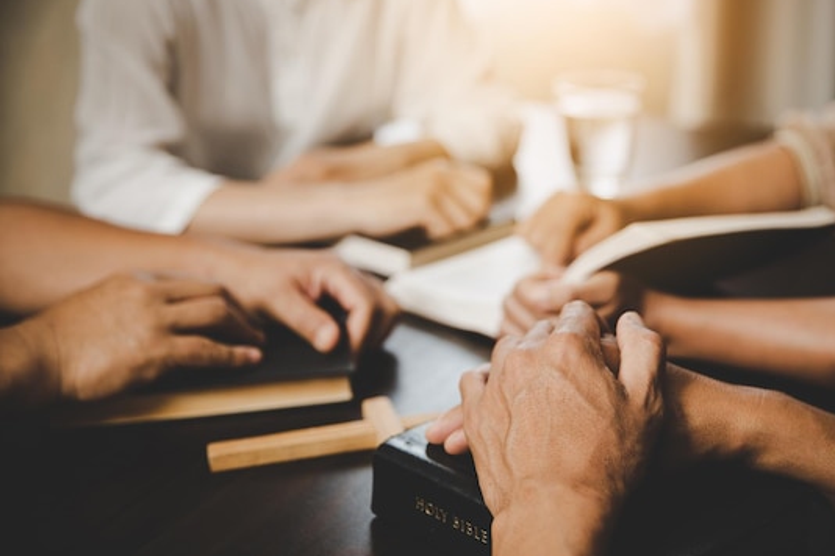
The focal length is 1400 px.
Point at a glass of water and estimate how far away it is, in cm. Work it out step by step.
Position in the image: (601, 125)
Opposite edges: (598, 71), (604, 197)
Span in pixels = √((604 − 598)² + (197 − 71)²) = 126 px
Physical span ≈ 10.9 cm
Depth = focal length × physical span / span in pixels = 1400 × 10.9 / 126 = 121.1 cm
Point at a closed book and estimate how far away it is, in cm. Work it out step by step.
Position in the image: (232, 386)
Opposite edges: (53, 417), (354, 364)
Span in pixels = √((354 − 53)² + (417 − 364)²) = 306 px
Physical span ≈ 18.7 cm
Depth = focal length × physical span / span in pixels = 1400 × 18.7 / 306 = 85.6 cm
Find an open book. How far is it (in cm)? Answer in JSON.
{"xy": [623, 250], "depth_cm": 91.8}
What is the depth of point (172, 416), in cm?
84.6
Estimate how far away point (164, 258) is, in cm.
96.8
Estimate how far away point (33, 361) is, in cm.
83.0
